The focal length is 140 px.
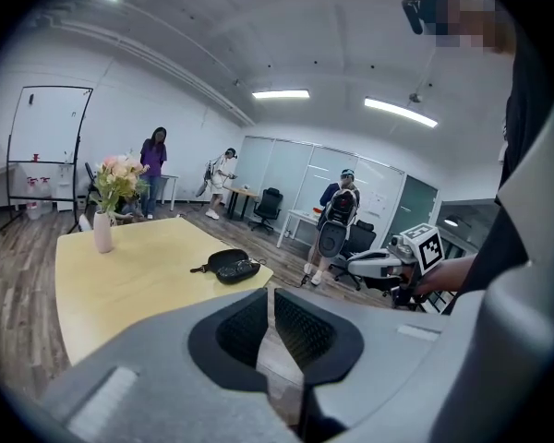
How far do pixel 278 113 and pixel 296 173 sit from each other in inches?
79.41

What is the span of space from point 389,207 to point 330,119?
2546mm

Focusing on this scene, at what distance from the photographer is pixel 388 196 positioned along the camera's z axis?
8.567 ft

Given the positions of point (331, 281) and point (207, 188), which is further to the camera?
point (207, 188)

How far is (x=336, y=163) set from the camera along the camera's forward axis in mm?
3026

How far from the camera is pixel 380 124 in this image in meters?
2.476

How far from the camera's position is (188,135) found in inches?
105.81

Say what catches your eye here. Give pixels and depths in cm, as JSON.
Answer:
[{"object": "case", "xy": [229, 259], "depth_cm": 48.3}]

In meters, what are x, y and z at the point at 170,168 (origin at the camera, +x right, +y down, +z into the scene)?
(-2.474, -1.250, 2.624)

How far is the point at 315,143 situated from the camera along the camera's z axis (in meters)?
3.176

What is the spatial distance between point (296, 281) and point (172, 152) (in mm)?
3663

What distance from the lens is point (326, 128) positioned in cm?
304.4

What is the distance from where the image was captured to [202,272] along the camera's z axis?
1.307 feet

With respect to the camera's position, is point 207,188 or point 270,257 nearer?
point 270,257

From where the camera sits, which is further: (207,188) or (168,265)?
(207,188)

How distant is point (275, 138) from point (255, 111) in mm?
1452

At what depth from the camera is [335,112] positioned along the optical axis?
9.449 ft

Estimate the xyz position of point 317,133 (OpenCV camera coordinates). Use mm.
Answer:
(1040, -2239, 3144)
